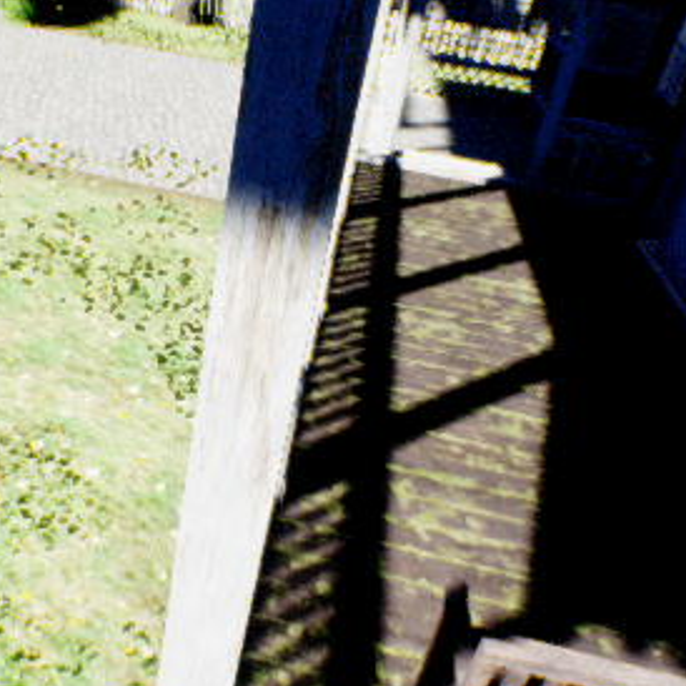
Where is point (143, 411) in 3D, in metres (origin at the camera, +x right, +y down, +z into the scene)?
(-1.80, 0.62, 7.01)

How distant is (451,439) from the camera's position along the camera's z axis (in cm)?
588

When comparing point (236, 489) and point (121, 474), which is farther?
point (121, 474)

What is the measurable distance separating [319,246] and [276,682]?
296 centimetres

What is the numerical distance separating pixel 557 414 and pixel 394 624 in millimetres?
2775

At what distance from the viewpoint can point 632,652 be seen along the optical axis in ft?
14.8

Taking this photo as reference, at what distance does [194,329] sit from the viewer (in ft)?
27.4

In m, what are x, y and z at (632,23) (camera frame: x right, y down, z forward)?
(6.55, -7.41, 19.75)

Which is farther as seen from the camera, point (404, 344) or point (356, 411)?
point (404, 344)

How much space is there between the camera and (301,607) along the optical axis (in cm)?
421

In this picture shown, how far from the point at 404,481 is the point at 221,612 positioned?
3.54 meters

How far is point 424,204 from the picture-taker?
34.0 feet

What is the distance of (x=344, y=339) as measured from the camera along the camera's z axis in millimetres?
6844

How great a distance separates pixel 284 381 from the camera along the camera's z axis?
155 cm

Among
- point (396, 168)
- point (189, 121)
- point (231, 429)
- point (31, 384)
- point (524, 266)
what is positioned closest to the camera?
point (231, 429)

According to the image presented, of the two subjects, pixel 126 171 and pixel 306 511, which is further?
pixel 126 171

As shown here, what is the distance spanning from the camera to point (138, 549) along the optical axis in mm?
5598

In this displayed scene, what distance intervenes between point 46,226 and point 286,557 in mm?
7039

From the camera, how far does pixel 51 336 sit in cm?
773

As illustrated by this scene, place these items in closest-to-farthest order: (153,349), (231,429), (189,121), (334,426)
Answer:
(231,429) → (334,426) → (153,349) → (189,121)

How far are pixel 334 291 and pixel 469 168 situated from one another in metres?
5.00

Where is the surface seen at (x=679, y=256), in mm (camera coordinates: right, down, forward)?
(3594, -947, 9390)

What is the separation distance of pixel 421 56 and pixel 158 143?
29.7 feet
